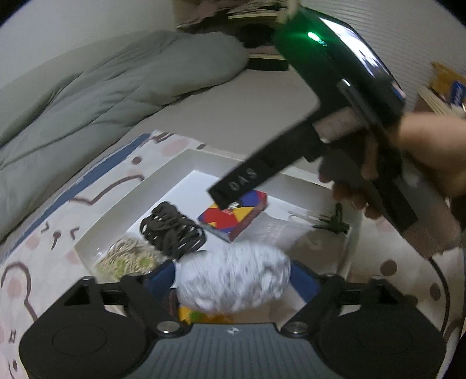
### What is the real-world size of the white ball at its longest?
Looks like 75 mm.

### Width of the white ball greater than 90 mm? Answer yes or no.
No.

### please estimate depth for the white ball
The camera is 128 mm from the white ball.

